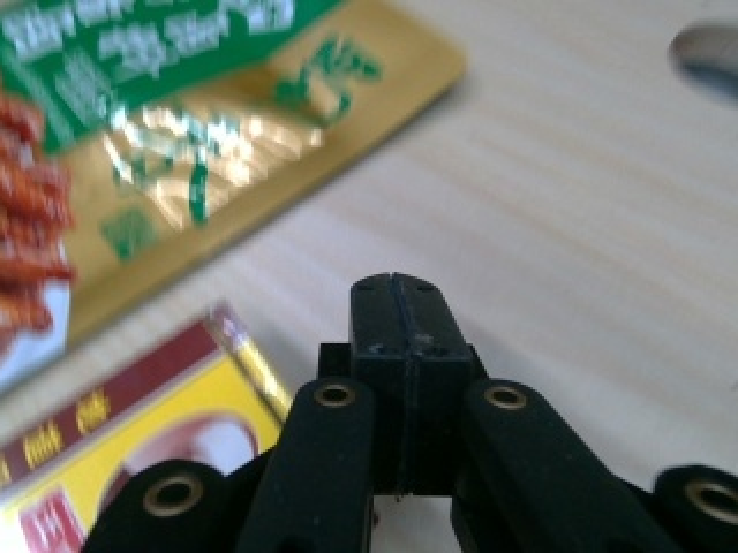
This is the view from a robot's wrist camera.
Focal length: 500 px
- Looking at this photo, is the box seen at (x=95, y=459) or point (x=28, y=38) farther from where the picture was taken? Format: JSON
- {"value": "point (x=28, y=38)"}
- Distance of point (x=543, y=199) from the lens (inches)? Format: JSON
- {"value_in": 6.4}
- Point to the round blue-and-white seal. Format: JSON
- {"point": null}
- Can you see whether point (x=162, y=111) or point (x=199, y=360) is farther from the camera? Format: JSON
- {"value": "point (x=162, y=111)"}
